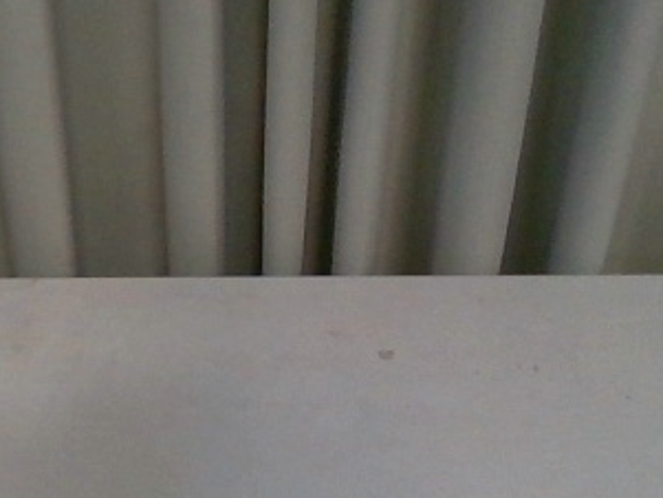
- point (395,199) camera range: 57.5 cm.
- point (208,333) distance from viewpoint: 48.1 cm.
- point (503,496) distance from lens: 37.2 cm.
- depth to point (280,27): 51.2 cm.
